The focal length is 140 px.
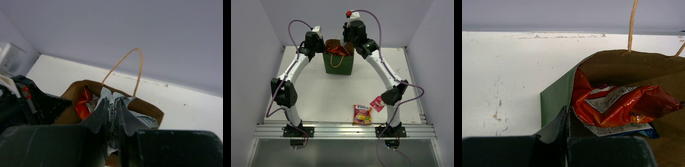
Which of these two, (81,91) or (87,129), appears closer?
(87,129)

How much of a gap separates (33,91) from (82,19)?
0.322 metres

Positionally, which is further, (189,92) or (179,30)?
(189,92)

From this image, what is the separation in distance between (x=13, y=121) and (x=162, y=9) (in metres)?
0.383

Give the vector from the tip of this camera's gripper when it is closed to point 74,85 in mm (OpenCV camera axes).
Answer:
(-87, -18, 154)

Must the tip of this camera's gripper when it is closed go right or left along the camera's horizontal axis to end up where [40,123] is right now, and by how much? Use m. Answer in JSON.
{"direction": "left", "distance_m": 0.124}

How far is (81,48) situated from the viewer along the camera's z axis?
23.22 inches

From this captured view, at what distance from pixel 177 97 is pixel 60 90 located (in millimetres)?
496

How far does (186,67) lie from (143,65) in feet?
0.504

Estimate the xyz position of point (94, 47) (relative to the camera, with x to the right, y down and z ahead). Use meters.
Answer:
(-0.082, -0.156, 0.558)

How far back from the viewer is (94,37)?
0.504 metres

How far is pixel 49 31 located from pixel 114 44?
11.48 inches

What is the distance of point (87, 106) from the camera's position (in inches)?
12.89

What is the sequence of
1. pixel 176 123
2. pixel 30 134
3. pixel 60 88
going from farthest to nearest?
pixel 60 88 → pixel 176 123 → pixel 30 134

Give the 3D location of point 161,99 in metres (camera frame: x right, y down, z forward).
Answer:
(0.187, 0.054, 0.541)

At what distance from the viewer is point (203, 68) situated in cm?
46.0

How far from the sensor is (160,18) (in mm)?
356

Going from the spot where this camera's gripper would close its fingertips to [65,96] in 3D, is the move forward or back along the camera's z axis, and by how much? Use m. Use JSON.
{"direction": "forward", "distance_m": 0.150}

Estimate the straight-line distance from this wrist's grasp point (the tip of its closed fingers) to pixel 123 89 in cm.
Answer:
43.1

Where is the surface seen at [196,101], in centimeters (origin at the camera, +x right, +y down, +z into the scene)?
(31.6, 6.3, 52.2)

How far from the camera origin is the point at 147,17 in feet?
1.198

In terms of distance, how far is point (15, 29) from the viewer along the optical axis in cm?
61.7

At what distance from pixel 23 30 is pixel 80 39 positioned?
0.999 ft

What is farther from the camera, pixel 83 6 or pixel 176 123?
pixel 176 123

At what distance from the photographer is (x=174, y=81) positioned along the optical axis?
569mm

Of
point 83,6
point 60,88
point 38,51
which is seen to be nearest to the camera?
point 83,6

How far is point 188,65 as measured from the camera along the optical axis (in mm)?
470
